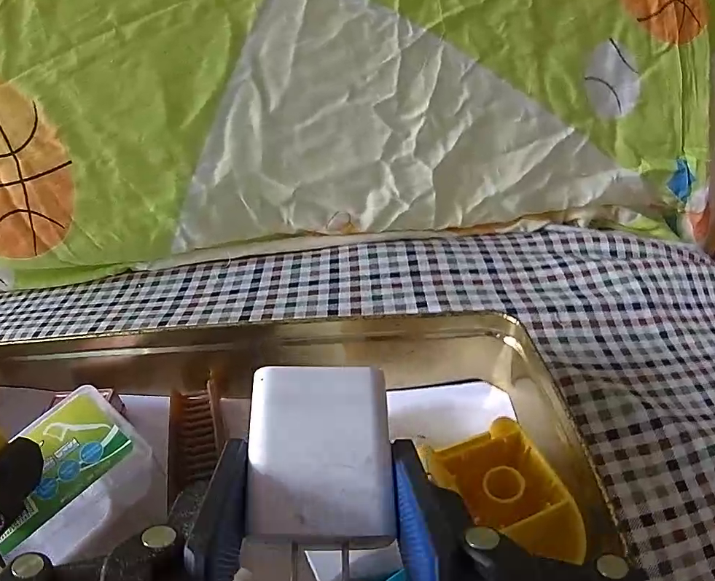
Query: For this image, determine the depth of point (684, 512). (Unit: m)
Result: 0.141 meters.
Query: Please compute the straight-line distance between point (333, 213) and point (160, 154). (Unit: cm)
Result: 12.9 centimeters.
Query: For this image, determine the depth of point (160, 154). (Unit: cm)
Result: 26.9 centimeters.
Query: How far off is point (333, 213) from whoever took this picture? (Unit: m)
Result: 0.323 meters.
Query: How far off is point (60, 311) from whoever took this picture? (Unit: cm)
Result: 30.0 centimeters.
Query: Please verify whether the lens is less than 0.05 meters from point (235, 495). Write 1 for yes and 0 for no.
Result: 0
